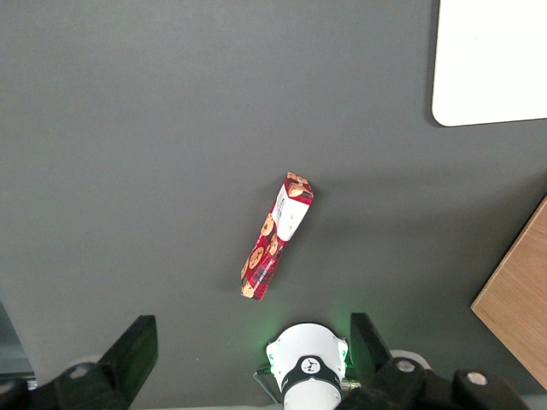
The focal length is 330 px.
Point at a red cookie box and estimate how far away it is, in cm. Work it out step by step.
Position in the image: (277, 237)
Endpoints: (248, 297), (304, 178)
Apparent size = √((304 - 248)² + (297 - 178)²) = 132 px
True size ≈ 24.6 cm
Depth = focal length × true size / apparent size = 330 × 24.6 / 132 = 61.5 cm
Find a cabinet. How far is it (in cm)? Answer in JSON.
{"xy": [516, 304], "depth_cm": 59.9}
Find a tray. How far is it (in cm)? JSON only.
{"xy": [491, 64], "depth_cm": 55.1}
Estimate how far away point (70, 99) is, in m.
0.58
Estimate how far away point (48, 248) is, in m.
0.69
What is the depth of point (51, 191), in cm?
64.3
